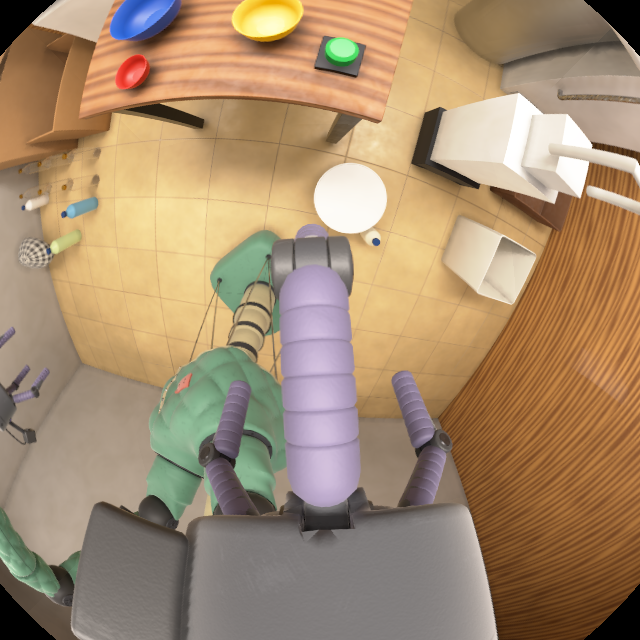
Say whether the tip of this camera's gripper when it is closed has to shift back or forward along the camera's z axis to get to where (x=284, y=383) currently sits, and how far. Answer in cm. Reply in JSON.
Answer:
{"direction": "back", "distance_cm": 9.0}

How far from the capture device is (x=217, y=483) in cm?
8.7

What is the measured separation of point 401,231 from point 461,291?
640 mm

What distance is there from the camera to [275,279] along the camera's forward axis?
0.047 metres

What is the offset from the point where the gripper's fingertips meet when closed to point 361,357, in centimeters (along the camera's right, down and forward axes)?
(30.7, 26.3, 168.0)

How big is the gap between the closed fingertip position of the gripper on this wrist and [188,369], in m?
0.590

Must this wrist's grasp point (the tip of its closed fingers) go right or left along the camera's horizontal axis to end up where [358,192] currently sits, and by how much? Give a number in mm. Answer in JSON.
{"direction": "right", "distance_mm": 168}

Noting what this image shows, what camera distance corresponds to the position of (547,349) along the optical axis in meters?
1.247

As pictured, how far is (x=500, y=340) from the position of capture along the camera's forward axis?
68.82 inches

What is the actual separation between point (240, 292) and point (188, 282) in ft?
1.480

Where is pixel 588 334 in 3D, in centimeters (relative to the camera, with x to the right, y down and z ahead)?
(169.0, 9.1, 91.2)

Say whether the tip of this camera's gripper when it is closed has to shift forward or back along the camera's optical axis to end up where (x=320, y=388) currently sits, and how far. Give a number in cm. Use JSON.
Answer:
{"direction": "back", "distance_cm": 9.3}

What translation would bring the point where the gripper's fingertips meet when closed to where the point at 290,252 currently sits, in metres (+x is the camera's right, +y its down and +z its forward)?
(-0.005, -0.027, -0.085)

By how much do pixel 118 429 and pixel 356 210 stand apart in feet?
7.738

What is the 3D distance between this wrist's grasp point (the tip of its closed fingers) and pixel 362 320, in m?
1.521

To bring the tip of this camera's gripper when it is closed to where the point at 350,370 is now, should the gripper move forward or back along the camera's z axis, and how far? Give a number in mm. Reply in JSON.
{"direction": "back", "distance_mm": 89}

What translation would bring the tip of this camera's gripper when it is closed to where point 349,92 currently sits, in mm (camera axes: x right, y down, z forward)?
(61, -479, 226)

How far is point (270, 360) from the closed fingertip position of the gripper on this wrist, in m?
1.725

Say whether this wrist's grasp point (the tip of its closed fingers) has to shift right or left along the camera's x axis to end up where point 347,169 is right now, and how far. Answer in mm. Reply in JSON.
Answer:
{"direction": "right", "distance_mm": 117}

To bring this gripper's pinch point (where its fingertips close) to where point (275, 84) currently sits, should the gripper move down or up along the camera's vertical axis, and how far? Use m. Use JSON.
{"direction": "up", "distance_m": 0.493}
